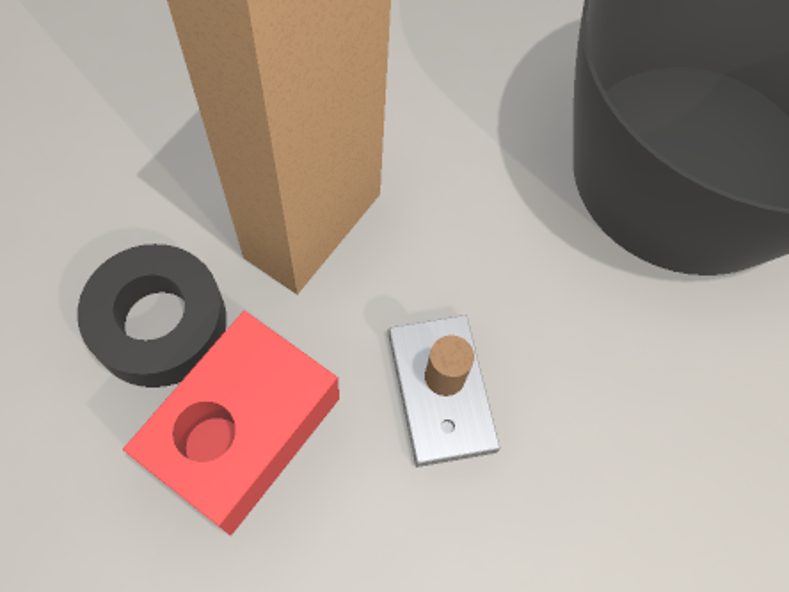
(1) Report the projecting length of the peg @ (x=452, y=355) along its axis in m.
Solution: 0.027 m
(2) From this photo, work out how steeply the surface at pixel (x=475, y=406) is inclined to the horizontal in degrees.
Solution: 0 deg
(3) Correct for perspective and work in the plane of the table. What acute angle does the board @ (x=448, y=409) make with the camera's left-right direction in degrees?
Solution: 79 deg
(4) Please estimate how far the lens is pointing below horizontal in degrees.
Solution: 65 deg
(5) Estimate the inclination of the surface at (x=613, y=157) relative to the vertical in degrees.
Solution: 11 deg
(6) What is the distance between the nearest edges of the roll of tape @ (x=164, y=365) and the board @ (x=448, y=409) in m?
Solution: 0.076 m
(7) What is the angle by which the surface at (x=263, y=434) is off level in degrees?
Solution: 0 deg
